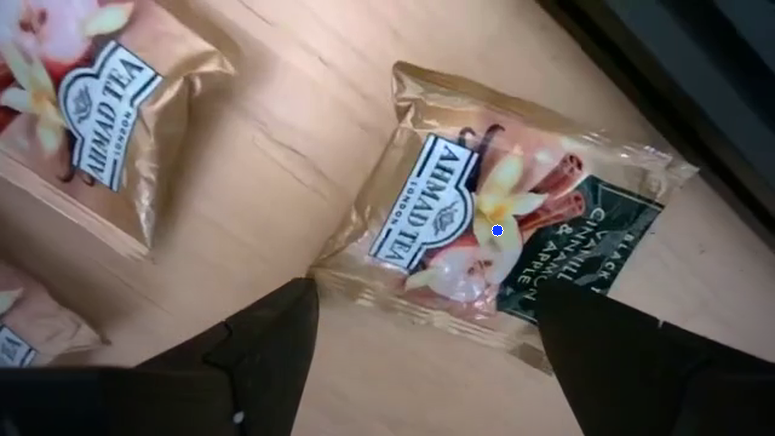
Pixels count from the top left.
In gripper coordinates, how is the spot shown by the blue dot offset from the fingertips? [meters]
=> 0.013 meters right, then 0.023 meters up, then 0.015 meters back
